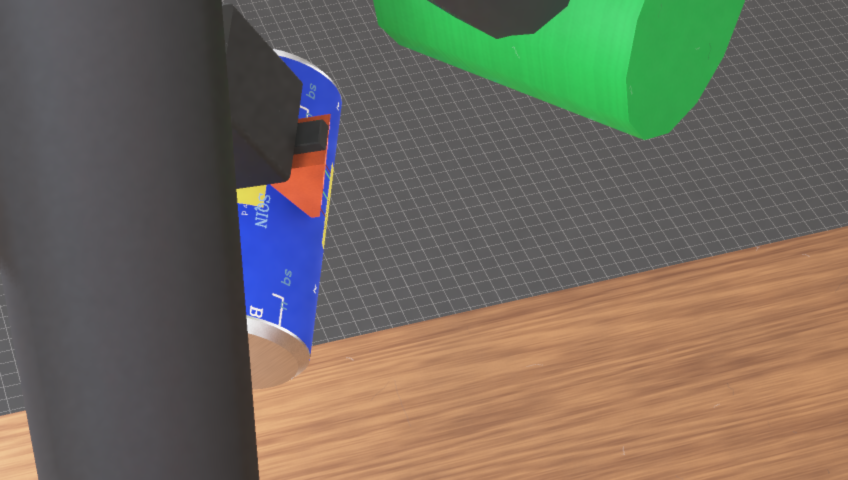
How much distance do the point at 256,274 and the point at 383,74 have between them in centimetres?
151.9

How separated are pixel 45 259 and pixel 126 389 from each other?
0.042m

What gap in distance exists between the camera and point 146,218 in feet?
1.520

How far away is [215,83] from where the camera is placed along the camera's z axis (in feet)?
1.512

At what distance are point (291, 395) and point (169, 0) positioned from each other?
564 millimetres

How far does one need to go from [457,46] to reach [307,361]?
23.3 cm

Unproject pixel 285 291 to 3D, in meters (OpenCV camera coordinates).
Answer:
(-0.052, 0.019, 0.769)

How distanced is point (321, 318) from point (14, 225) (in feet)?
4.924

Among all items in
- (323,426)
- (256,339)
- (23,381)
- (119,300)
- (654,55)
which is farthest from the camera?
(323,426)

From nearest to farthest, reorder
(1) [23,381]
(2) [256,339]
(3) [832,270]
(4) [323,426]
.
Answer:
(1) [23,381]
(2) [256,339]
(4) [323,426]
(3) [832,270]

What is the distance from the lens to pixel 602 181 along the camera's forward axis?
2.129 m

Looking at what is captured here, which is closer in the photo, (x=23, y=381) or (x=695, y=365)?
(x=23, y=381)

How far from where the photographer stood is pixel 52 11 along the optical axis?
423mm

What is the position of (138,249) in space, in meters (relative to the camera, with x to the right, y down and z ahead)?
(-0.065, 0.002, 0.468)

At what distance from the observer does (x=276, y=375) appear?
2.596 ft

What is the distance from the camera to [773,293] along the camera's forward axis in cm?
104.0

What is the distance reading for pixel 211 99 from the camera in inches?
18.10

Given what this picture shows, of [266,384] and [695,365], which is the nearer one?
[266,384]

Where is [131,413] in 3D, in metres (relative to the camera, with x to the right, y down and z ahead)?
(-0.071, 0.042, 0.500)

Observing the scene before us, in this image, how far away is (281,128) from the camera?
2.407ft

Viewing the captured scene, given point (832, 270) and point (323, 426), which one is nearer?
point (323, 426)

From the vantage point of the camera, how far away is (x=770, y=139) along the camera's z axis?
218.5 centimetres

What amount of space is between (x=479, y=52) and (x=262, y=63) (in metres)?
0.165
